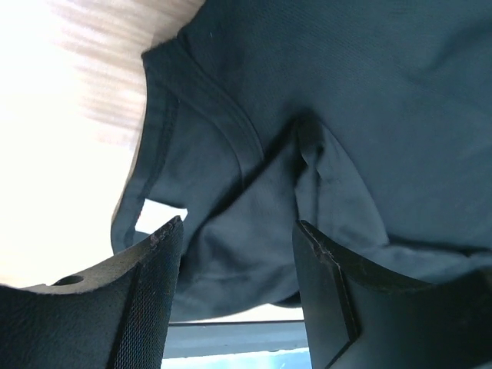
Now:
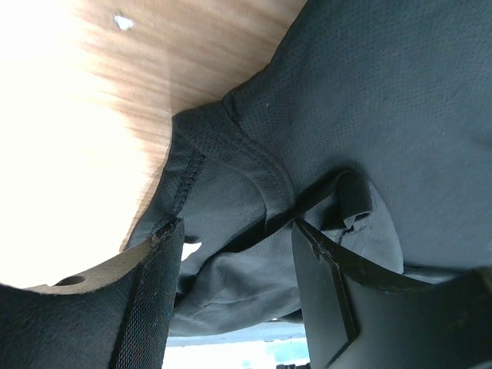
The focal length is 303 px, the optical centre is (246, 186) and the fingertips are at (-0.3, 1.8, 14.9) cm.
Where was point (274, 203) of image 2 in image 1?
[245, 156]
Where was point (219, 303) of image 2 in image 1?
[210, 278]
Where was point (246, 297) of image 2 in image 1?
[237, 272]
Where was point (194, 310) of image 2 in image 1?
[186, 286]
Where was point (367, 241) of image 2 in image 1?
[342, 201]
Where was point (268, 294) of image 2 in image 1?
[260, 275]
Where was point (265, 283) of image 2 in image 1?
[255, 259]
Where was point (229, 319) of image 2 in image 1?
[223, 299]
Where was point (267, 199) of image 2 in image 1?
[237, 151]
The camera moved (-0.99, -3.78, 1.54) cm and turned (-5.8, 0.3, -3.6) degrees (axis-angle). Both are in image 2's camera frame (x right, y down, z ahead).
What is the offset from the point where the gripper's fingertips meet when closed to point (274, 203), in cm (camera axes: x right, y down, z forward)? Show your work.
In image 1: (245, 156)
Lens distortion: small
Without the rotation = (245, 156) rotated by (5.8, -0.3, 3.6) degrees = (246, 125)
Disparity in y = 125 - 203 = -78 px
Pixels from centre = 125 - 186 = -61 px
Depth = (focal length * move down - pixels from centre * move ahead) / disparity = (303 * (-3.78) - (-61) * 1.54) / (-78) = (-1145.34 - (-93.94)) / (-78) = -1051.4 / (-78) = 13.5 cm
Right of the camera = (x - centre x) * depth / focal length = (274 - 246) * 13.5 / 303 = 1.2 cm
Down from the camera = (y - centre y) * depth / focal length = (203 - 186) * 13.5 / 303 = 0.8 cm
From the fingertips = (right, down, depth) - fingertips = (1.2, 0.8, 13.5) - (-0.3, 1.8, 14.9) = (1.5, -1.0, -1.4) cm
Would the fingertips close on that exact spot? maybe
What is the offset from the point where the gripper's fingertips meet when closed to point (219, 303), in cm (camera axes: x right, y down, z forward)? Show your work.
In image 1: (210, 278)
Lens distortion: small
Without the rotation = (210, 278) rotated by (5.8, -0.3, 3.6) degrees = (205, 243)
Disparity in y = 243 - 303 = -60 px
Pixels from centre = 243 - 186 = 57 px
Depth = (focal length * move down - pixels from centre * move ahead) / disparity = (303 * (-3.78) - 57 * 1.54) / (-60) = (-1145.34 - 87.78) / (-60) = -1233.12 / (-60) = 20.6 cm
Right of the camera = (x - centre x) * depth / focal length = (219 - 246) * 20.6 / 303 = -1.8 cm
Down from the camera = (y - centre y) * depth / focal length = (303 - 186) * 20.6 / 303 = 8.0 cm
From the fingertips = (right, down, depth) - fingertips = (-1.8, 8.0, 20.6) - (-0.3, 1.8, 14.9) = (-1.5, 6.2, 5.7) cm
Would the fingertips close on that exact spot? no
